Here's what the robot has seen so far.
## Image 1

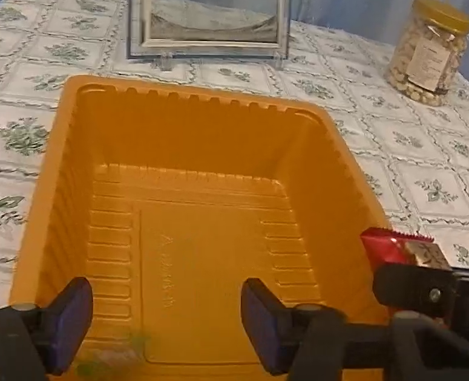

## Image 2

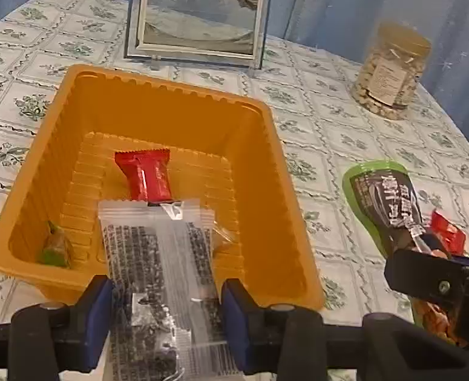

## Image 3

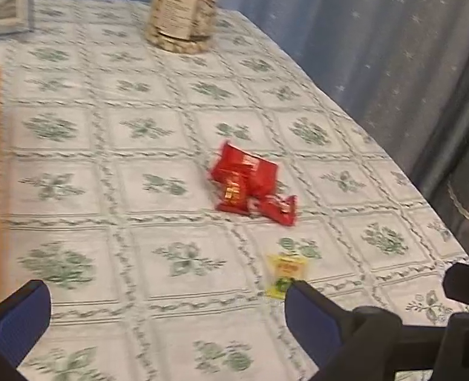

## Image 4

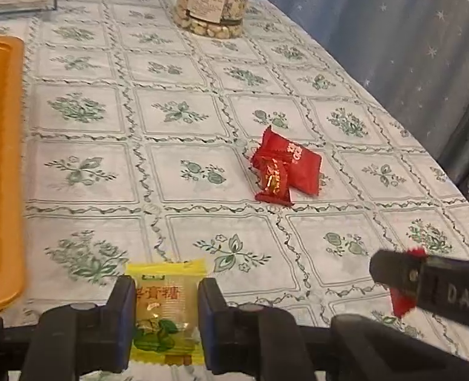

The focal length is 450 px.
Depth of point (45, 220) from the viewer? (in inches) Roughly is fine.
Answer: 11 inches
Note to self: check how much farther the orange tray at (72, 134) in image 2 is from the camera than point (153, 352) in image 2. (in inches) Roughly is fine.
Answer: 10 inches
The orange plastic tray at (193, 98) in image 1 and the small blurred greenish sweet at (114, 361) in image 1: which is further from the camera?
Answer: The orange plastic tray
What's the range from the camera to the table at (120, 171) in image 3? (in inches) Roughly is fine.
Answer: 16 inches
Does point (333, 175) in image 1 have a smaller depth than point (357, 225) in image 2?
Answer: Yes
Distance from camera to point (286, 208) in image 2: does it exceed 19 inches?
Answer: No
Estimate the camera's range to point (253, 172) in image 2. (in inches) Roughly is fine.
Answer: 17 inches
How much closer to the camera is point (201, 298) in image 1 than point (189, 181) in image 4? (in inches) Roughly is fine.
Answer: 3 inches
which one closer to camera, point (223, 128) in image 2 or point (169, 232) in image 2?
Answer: Point (169, 232) in image 2
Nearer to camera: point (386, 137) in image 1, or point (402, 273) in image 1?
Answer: Point (402, 273) in image 1
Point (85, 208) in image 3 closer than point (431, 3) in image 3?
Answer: Yes
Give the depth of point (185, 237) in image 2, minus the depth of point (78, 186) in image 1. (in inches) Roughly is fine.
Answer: -4 inches
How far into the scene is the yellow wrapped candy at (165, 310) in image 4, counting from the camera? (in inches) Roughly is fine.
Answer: 5 inches
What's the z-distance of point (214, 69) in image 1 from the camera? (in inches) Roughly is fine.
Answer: 20 inches
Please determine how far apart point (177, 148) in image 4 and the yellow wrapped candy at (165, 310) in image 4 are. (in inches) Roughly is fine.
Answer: 10 inches
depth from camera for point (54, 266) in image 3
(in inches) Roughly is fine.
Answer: 12 inches
